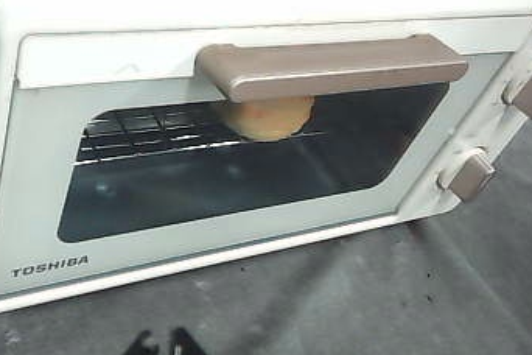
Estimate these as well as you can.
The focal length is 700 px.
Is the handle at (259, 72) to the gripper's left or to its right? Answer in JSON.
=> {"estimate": "right"}
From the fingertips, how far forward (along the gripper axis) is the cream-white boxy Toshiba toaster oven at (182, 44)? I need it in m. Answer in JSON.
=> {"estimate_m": 0.16}
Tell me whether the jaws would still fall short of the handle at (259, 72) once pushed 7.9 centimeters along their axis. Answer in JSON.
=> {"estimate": true}
